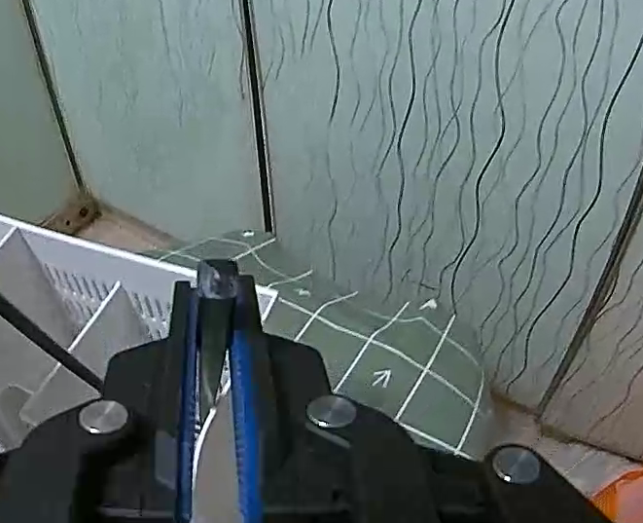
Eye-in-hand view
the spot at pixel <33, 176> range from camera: 0.990 metres
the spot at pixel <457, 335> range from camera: 0.470 metres
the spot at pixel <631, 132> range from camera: 0.477 metres
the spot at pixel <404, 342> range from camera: 0.446 metres
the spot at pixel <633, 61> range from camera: 0.434 metres
